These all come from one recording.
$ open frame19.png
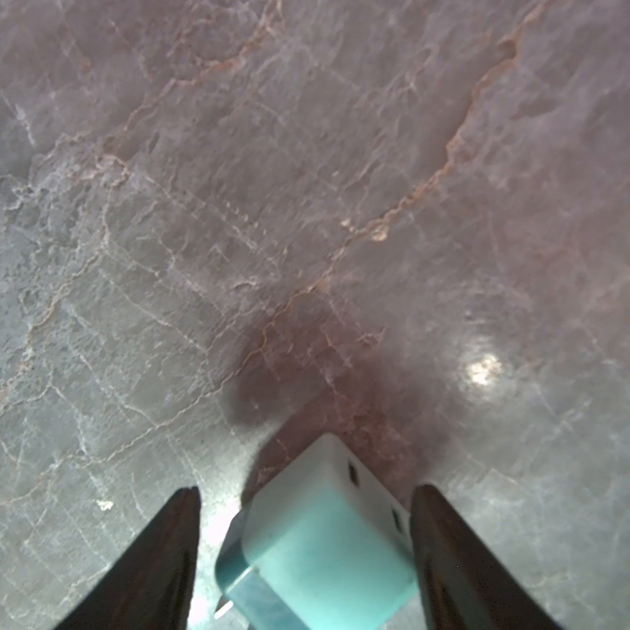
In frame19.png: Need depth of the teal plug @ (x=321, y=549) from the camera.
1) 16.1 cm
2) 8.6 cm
2
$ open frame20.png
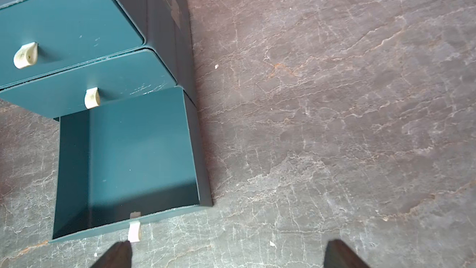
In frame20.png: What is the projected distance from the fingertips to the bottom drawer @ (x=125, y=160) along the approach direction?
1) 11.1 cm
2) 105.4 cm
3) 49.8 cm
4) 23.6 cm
4
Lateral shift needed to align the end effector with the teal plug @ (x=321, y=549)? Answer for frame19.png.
0.4 cm right
